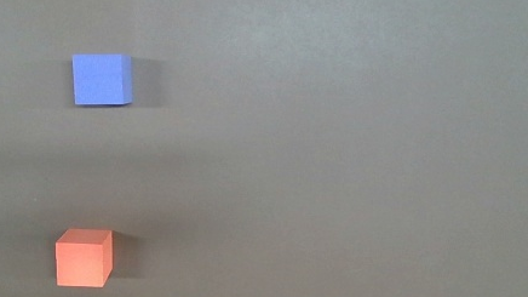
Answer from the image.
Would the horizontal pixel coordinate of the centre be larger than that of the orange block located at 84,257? yes
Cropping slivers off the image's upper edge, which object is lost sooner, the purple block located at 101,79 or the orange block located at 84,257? the purple block
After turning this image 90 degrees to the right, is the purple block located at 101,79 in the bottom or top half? top
